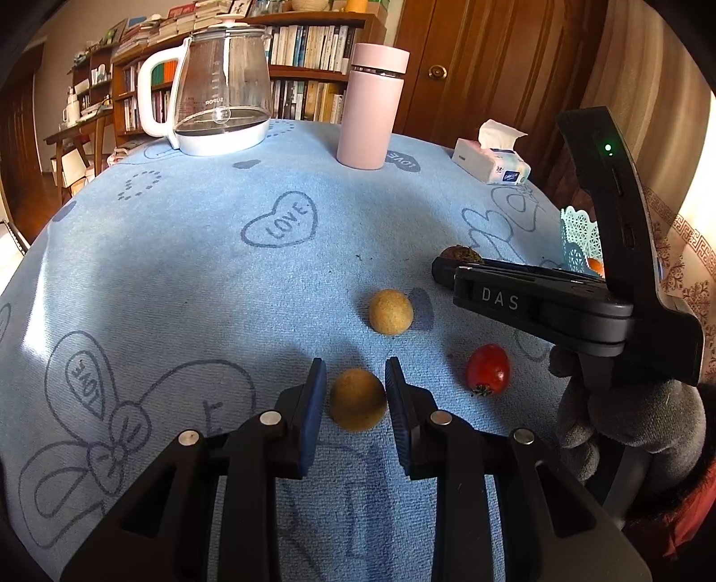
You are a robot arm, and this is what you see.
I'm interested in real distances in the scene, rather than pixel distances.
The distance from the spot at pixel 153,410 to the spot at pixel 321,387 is 8.8 cm.
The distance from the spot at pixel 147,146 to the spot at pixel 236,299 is 36.6 cm.
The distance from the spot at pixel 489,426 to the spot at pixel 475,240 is 18.2 cm.
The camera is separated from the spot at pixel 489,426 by 12.7 cm.
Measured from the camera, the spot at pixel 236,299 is 15.6 cm away.
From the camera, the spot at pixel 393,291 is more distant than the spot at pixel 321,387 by 5.0 cm.
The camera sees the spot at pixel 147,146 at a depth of 28.8 cm.
